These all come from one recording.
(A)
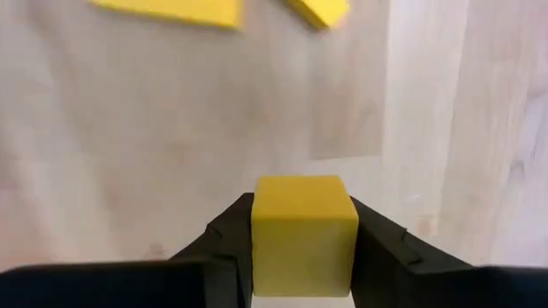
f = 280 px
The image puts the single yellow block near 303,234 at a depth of 0.076 meters.
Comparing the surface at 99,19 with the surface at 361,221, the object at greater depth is the surface at 99,19.
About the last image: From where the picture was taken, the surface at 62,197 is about 0.188 meters away.
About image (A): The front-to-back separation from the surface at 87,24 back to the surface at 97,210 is 0.038 meters.
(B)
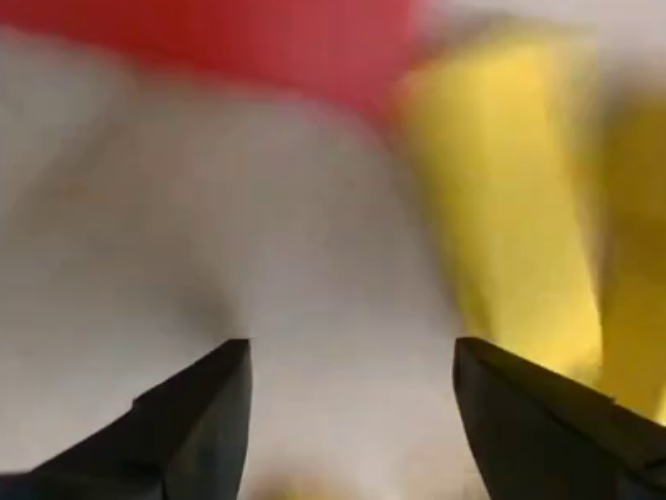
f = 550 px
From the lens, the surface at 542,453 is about 0.076 meters away.
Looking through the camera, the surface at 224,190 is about 0.101 meters away.
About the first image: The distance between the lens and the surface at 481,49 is 0.168 meters.
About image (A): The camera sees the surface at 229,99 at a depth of 0.171 meters.
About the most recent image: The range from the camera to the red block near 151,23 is 0.088 meters.
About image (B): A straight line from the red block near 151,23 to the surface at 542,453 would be 0.088 meters long.
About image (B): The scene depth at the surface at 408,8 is 0.097 meters.
